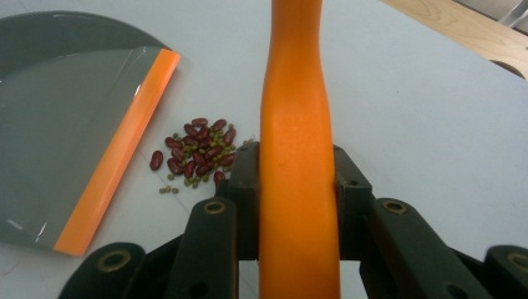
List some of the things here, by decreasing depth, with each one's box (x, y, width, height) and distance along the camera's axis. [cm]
- red kidney bean: [192, 117, 16, 10], 22.0 cm
- red kidney bean: [210, 118, 17, 13], 21.8 cm
- red kidney bean: [184, 123, 14, 13], 21.6 cm
- red kidney bean: [223, 127, 14, 19], 21.3 cm
- red kidney bean: [194, 126, 14, 15], 21.3 cm
- red kidney bean: [183, 136, 16, 10], 21.1 cm
- red kidney bean: [164, 137, 19, 11], 21.0 cm
- red kidney bean: [198, 136, 14, 12], 20.9 cm
- red kidney bean: [204, 146, 19, 15], 20.5 cm
- red kidney bean: [171, 147, 15, 15], 20.5 cm
- red kidney bean: [192, 151, 13, 13], 20.4 cm
- red kidney bean: [218, 153, 16, 13], 20.3 cm
- red kidney bean: [149, 151, 14, 20], 20.2 cm
- red kidney bean: [184, 161, 13, 17], 20.0 cm
- red kidney bean: [167, 158, 17, 16], 20.0 cm
- red kidney bean: [196, 162, 18, 14], 19.9 cm
- red kidney bean: [213, 171, 12, 18], 19.7 cm

